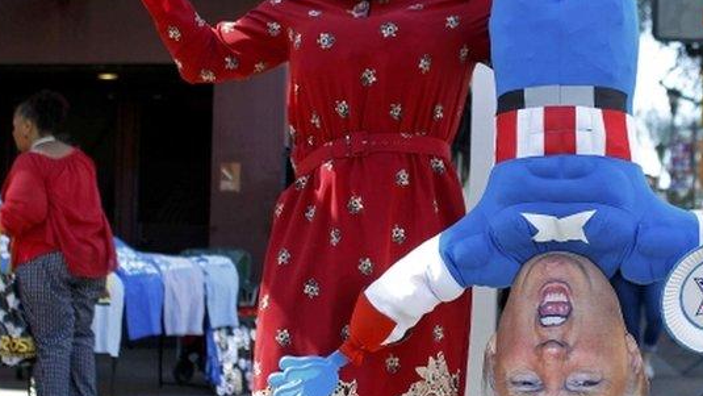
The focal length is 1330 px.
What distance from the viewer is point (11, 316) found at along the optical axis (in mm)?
7363

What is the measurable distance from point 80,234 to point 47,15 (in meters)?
6.54

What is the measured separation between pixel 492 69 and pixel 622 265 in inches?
22.8

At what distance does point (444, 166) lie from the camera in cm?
268

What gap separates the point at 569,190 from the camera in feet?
7.36

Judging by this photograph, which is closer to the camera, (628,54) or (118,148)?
(628,54)

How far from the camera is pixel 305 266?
8.57 ft

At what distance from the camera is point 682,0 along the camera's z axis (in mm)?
8876

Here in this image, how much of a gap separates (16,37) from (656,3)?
6851 millimetres

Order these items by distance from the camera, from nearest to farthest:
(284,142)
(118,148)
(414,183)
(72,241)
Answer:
(414,183) → (72,241) → (284,142) → (118,148)

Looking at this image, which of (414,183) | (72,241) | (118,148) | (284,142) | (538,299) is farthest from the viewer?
(118,148)

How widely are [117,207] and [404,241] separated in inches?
492

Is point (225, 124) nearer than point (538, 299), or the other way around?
point (538, 299)

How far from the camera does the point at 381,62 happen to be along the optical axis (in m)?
2.59

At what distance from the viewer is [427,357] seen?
2581 millimetres

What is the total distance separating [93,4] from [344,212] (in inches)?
427

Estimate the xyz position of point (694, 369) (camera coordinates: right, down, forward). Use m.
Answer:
(3.12, 1.55, 12.22)

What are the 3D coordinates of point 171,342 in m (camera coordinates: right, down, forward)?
(-1.60, 1.28, 11.83)

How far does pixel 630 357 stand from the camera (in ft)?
7.21

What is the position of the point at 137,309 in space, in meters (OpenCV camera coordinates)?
(-1.37, 0.71, 8.48)

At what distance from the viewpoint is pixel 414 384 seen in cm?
257

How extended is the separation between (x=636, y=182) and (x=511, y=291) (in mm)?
292

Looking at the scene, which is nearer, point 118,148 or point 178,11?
point 178,11
